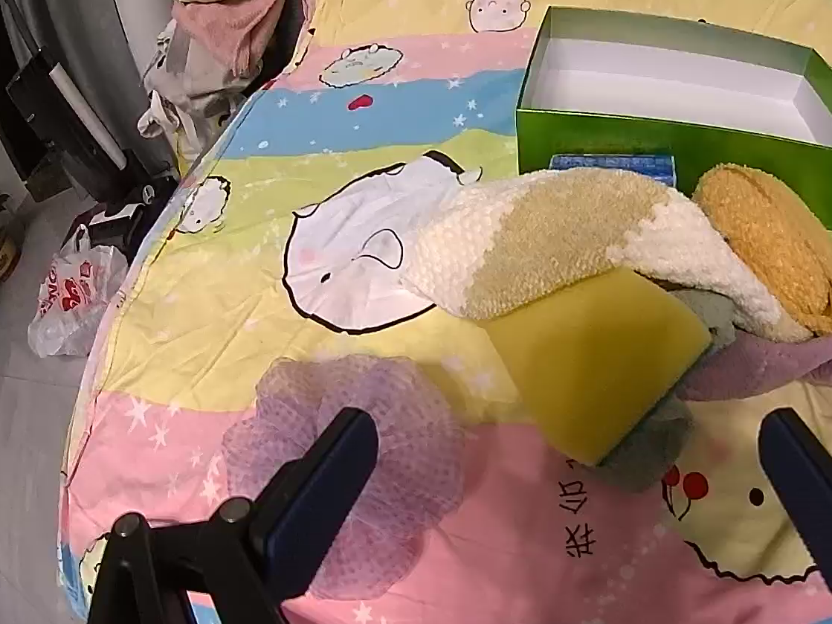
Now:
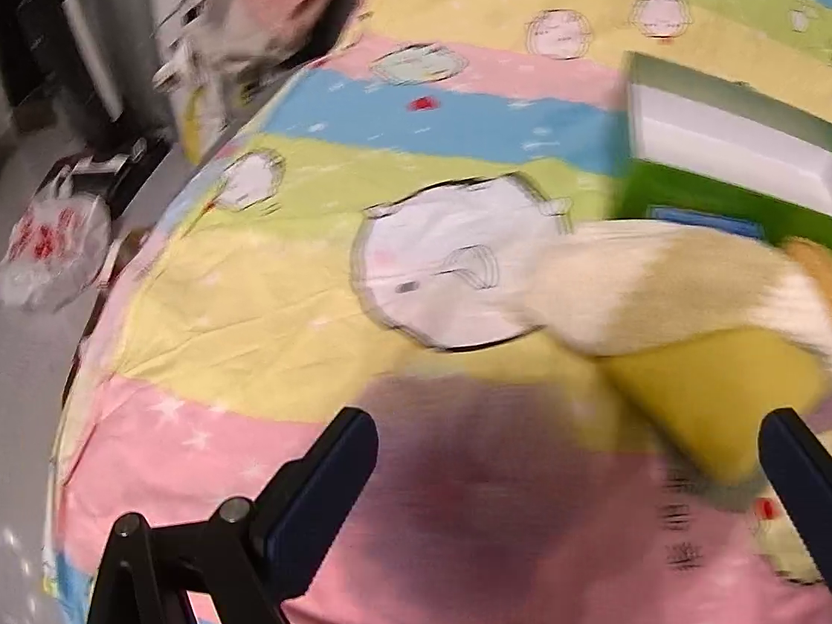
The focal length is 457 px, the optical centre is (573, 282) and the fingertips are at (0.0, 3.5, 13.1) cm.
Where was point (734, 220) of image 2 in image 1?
[644, 157]
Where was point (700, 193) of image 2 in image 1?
[604, 134]
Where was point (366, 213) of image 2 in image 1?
[295, 216]
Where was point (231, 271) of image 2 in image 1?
[186, 288]
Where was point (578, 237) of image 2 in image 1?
[458, 201]
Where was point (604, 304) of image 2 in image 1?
[468, 266]
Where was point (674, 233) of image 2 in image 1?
[541, 179]
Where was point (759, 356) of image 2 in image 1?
[624, 301]
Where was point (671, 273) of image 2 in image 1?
[528, 222]
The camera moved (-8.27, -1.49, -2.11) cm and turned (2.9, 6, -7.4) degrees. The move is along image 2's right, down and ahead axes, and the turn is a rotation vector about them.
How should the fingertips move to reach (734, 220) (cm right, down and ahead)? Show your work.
Match in image 1: (644, 157)
Lens distortion: small
With the camera's turn undone = (644, 157) rotated by (-2.9, -6, 7.4) degrees = (609, 190)
Shift in x = 609 − 734 = -125 px
Pixels from centre = 609 − 573 = 36 px
Depth = (focal length × move right − pixels from centre × move ahead) / shift = (457 × (-8.27) − 36 × (-2.11)) / (-125) = (-3779.39 − (-75.96)) / (-125) = -3703.43 / (-125) = 29.6 cm
Right of the camera ≈ 11.0 cm
Down from the camera ≈ -4.2 cm
From the fingertips = (right, down, depth) − fingertips = (11.0, -4.2, 29.6) − (0.0, 3.5, 13.1) = (11.0, -7.7, 16.5) cm
Between the fingers? no
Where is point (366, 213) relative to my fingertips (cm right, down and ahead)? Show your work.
Match in image 1: (295, 216)
Lens distortion: too large to triangulate
Depth ≈ 29.1 cm
Right of the camera ≈ -14.4 cm
Down from the camera ≈ -4.7 cm
From the fingertips = (right, down, depth) − fingertips = (-14.4, -4.7, 29.1) − (0.0, 3.5, 13.1) = (-14.4, -8.2, 16.0) cm
Between the fingers? no
